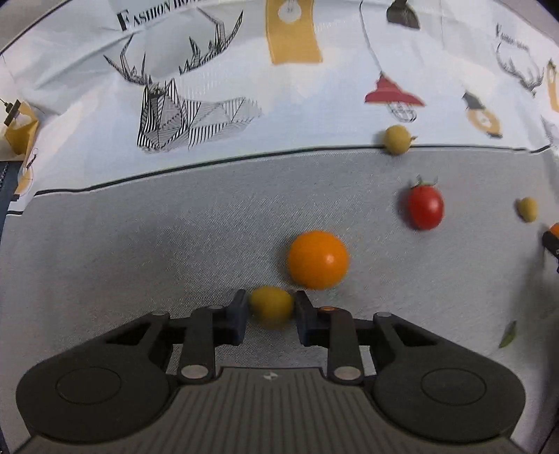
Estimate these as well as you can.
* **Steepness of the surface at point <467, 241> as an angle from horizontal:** 0°
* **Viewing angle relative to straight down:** 22°
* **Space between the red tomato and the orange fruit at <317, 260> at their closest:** 2.5 inches
